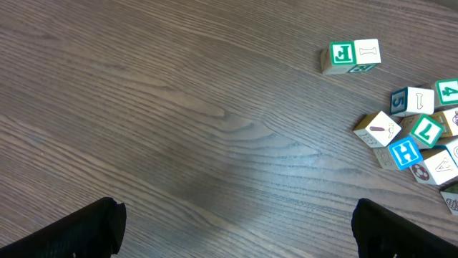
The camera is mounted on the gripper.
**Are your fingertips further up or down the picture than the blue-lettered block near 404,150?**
down

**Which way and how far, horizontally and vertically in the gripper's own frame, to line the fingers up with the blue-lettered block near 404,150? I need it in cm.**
right by 20 / down by 6

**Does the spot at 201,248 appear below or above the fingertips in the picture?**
below

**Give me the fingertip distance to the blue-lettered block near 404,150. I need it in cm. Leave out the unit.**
26

